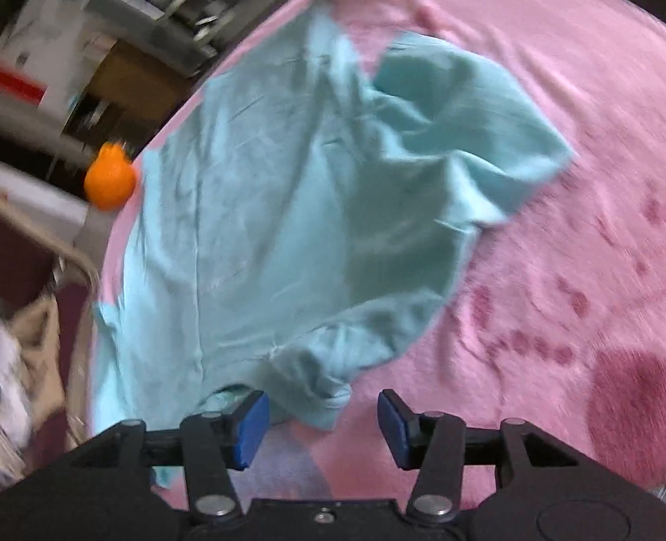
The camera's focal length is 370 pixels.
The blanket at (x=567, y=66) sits 15.1 centimeters from the camera.
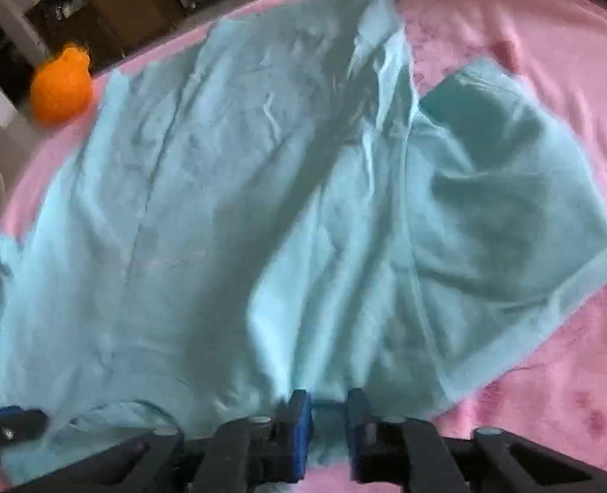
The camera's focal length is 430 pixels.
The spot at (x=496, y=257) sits 16.1 centimeters from the camera.
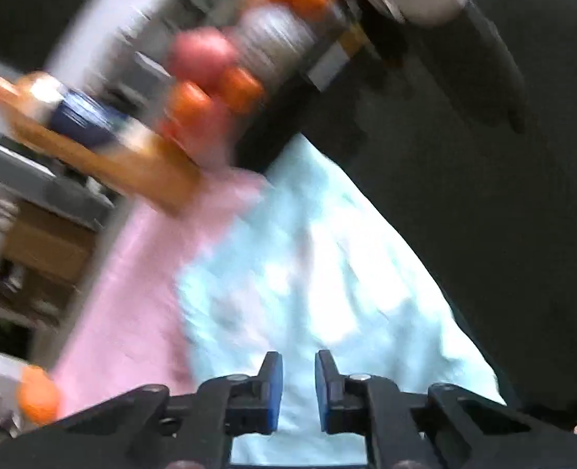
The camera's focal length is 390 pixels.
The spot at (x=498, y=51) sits 22.9 centimeters from the camera.
